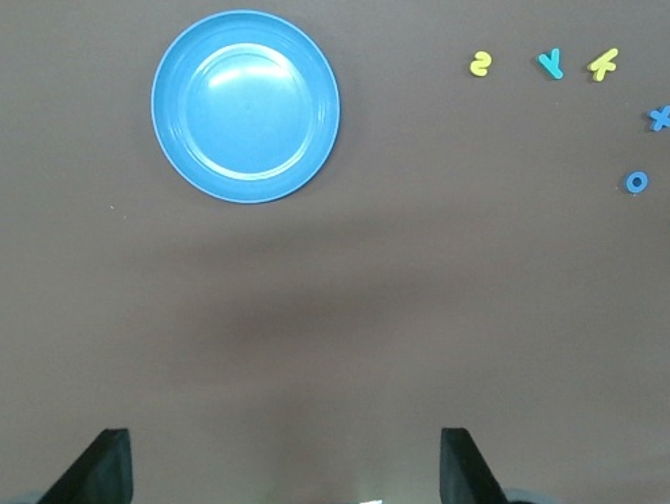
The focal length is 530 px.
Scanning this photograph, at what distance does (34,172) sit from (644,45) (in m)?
0.692

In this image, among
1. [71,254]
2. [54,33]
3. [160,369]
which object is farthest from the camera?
[160,369]

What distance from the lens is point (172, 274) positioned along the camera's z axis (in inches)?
24.21

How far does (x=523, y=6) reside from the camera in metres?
0.558

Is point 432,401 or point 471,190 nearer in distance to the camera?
point 471,190

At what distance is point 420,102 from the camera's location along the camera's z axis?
1.901 feet

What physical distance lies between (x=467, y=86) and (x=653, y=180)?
0.252 metres

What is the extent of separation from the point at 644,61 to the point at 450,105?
0.221 m

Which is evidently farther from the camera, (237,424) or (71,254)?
(237,424)

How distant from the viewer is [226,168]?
578 mm

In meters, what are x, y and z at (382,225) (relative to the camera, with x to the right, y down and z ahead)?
(0.055, -0.031, 0.615)

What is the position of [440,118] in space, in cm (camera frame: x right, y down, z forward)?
(11.8, -14.9, 58.6)

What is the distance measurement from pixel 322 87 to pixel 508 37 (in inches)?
8.24

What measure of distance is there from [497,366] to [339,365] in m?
0.202

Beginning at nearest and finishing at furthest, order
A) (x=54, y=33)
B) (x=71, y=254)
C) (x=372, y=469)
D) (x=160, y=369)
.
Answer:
(x=54, y=33) < (x=71, y=254) < (x=160, y=369) < (x=372, y=469)

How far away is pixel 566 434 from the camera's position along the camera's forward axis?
708mm

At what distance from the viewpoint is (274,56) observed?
549 millimetres

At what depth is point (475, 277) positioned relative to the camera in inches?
25.17

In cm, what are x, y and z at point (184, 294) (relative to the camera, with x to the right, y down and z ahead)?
(-18.0, 5.1, 62.3)

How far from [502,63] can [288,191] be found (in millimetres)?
273

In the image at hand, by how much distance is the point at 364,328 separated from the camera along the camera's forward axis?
64.9 centimetres

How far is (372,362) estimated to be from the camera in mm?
662
